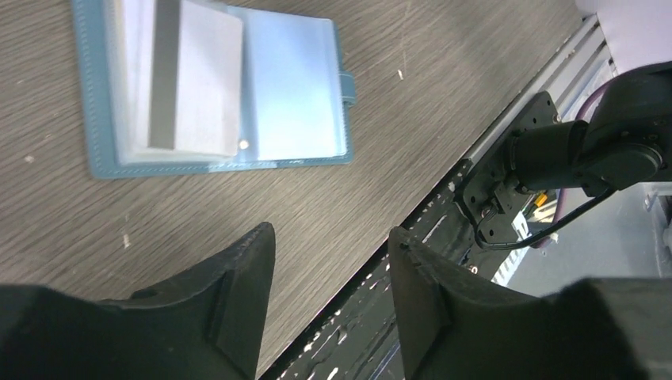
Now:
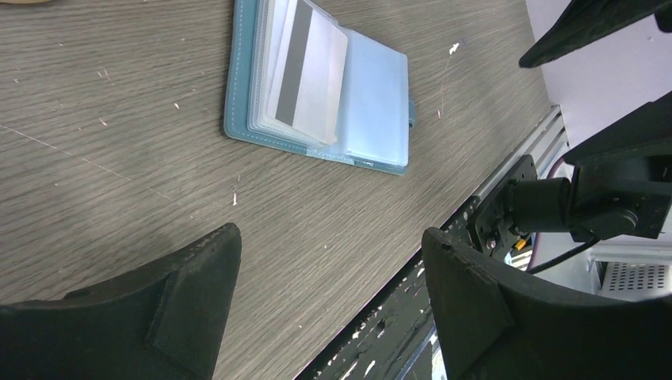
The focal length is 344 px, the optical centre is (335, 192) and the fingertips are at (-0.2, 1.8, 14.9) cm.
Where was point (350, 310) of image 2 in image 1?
[298, 323]
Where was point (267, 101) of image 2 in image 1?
[134, 130]
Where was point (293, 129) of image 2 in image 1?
[177, 152]
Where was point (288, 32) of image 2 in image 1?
[148, 42]
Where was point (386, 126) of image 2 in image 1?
[312, 114]
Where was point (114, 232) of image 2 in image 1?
out of view
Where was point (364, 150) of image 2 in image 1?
[285, 152]
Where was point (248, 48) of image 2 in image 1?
[101, 73]
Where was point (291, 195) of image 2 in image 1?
[199, 220]
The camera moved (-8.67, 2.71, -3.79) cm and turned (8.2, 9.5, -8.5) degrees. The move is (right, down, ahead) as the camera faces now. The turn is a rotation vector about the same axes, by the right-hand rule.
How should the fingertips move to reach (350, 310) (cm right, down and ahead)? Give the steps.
Match in image 1: (298, 323)
Lens distortion: small
With the camera's turn undone = (298, 323) rotated by (-8.2, -9.5, 8.5) degrees = (209, 377)
Parallax in x = 209 - 350 = -141 px
Pixels from centre = 209 - 335 = -126 px
Depth = (focal length · move right - pixels from centre · move ahead) / parallax = (344 · (-8.67) - (-126) · (-3.79)) / (-141) = (-2982.48 - 477.54) / (-141) = -3460.02 / (-141) = 24.5 cm
Right of the camera = (x - centre x) · depth / focal length = (350 - 335) · 24.5 / 344 = 1.1 cm
Down from the camera = (y - centre y) · depth / focal length = (310 - 192) · 24.5 / 344 = 8.4 cm
Offset = (right, down, depth) - fingertips = (1.1, 8.4, 24.5) - (-0.2, 1.8, 14.9) = (1.3, 6.6, 9.6) cm
Between the fingers? no
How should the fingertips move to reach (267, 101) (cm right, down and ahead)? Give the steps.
Match in image 1: (134, 130)
Lens distortion: small
With the camera's turn undone = (134, 130) rotated by (-8.2, -9.5, 8.5) degrees = (64, 139)
Parallax in x = 64 - 267 = -203 px
Pixels from centre = 64 - 335 = -271 px
Depth = (focal length · move right - pixels from centre · move ahead) / parallax = (344 · (-8.67) - (-271) · (-3.79)) / (-203) = (-2982.48 - 1027.09) / (-203) = -4009.57 / (-203) = 19.8 cm
Right of the camera = (x - centre x) · depth / focal length = (267 - 335) · 19.8 / 344 = -3.9 cm
Down from the camera = (y - centre y) · depth / focal length = (101 - 192) · 19.8 / 344 = -5.2 cm
Offset = (right, down, depth) - fingertips = (-3.9, -5.2, 19.8) - (-0.2, 1.8, 14.9) = (-3.7, -7.0, 4.9) cm
Between the fingers? no
